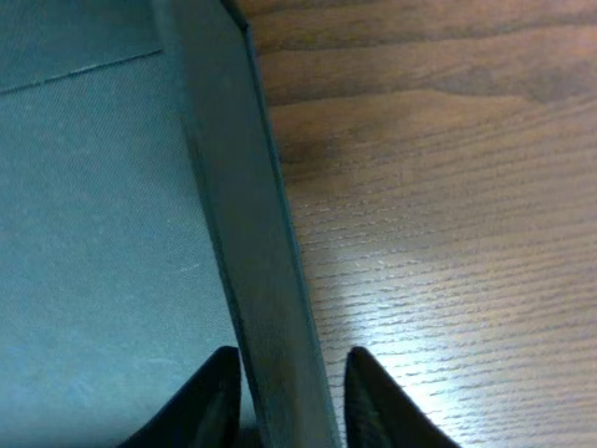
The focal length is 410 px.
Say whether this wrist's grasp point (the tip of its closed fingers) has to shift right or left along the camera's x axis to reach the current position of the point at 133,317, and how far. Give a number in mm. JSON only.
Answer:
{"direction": "left", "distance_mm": 59}

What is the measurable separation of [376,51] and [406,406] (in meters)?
0.107

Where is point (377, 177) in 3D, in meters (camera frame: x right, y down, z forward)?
(0.027, -0.016, 0.138)

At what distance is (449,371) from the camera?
0.150 m

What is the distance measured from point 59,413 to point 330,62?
17.2 cm

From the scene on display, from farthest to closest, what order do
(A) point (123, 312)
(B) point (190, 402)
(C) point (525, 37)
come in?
(A) point (123, 312), (C) point (525, 37), (B) point (190, 402)

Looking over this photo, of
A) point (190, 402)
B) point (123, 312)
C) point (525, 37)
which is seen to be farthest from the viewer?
point (123, 312)

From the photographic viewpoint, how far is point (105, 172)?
0.141 metres

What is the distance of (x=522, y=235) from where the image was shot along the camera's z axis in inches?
5.48

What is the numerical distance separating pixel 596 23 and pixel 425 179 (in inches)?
2.72

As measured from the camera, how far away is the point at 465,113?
0.434ft

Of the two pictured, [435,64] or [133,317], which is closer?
[435,64]

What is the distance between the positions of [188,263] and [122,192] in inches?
1.35

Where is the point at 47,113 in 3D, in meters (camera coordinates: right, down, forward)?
(-0.087, -0.038, 0.138)

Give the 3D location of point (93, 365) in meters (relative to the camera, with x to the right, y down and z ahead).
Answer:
(-0.081, 0.056, 0.156)

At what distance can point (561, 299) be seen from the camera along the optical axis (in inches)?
5.64

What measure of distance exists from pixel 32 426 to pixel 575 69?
0.241 m

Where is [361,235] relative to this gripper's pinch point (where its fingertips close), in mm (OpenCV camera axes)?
(25, -30, 46)

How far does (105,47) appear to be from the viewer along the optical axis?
129 mm

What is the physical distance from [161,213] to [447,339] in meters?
0.113

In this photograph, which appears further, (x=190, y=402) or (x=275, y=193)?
(x=275, y=193)

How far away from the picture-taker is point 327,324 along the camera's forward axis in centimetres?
14.8

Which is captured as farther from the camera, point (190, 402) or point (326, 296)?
point (326, 296)

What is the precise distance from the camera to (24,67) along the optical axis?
0.131m

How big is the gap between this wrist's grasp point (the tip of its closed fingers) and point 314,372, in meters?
0.046

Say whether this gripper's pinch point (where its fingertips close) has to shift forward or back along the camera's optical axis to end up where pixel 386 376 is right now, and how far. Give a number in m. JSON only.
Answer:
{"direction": "back", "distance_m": 0.018}

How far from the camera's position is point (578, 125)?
0.432ft
